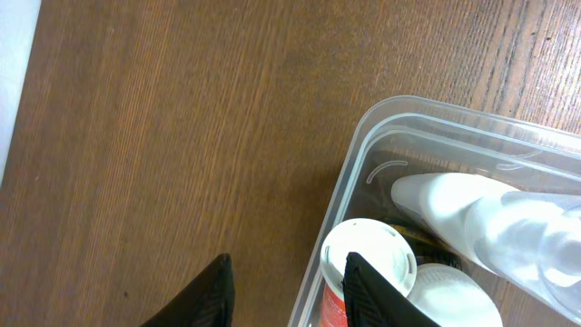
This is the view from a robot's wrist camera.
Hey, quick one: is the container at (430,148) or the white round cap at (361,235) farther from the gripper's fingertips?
container

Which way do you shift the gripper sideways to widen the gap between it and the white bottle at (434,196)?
left

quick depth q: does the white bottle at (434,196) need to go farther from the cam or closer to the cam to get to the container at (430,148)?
farther

